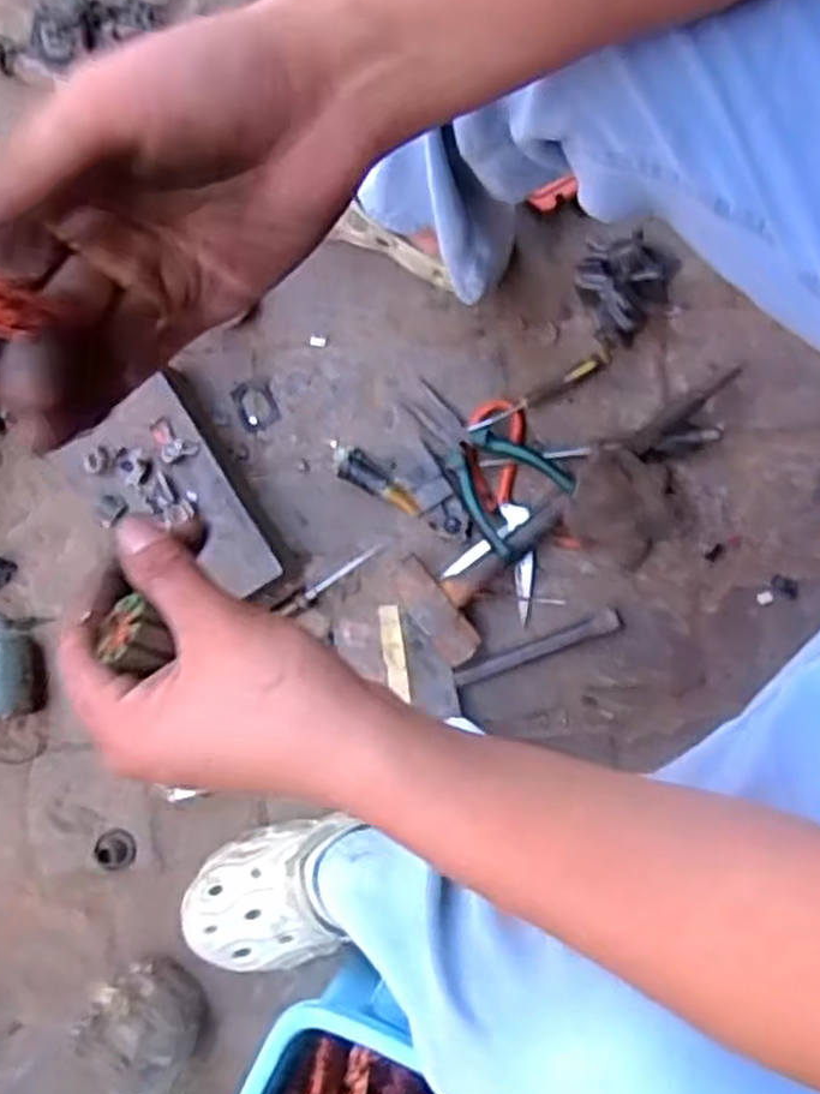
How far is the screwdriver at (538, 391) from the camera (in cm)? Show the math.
Edges: (470, 425), (610, 361)
Physical size across the view: about 14.3 cm
Size in pixels = sqrt((610 - 470)^2 + (425 - 361)^2) = 154 px
Focal length: about 870 px
Depth = focal length * physical size / size in pixels = 870 * 14.3 / 154 = 80.8 cm
